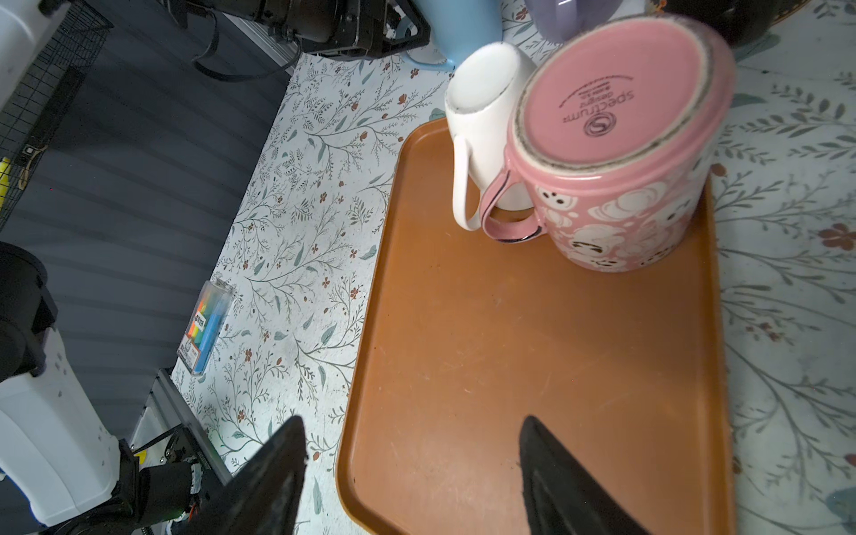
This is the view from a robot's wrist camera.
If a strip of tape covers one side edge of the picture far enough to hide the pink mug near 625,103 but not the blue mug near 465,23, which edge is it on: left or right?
right

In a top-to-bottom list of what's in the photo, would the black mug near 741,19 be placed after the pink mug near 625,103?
no

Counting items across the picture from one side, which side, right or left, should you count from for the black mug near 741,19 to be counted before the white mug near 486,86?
right

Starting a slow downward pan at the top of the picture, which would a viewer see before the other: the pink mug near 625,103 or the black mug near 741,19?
the black mug

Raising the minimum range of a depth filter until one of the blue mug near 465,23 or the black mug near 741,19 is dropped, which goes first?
the black mug

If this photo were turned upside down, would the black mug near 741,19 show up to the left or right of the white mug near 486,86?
left

